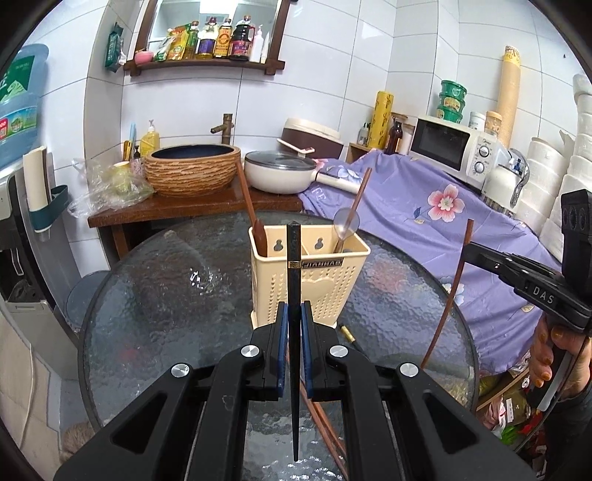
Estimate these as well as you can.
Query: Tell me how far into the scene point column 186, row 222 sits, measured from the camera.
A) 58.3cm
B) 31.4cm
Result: A) 58.3cm
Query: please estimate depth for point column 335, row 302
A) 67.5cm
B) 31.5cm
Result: B) 31.5cm
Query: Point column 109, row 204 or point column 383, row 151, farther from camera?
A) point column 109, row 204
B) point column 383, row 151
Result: B) point column 383, row 151
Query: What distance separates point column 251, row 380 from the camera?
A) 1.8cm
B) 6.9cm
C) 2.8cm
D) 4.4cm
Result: B) 6.9cm
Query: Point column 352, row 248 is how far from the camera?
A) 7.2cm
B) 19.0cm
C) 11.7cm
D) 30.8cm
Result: D) 30.8cm
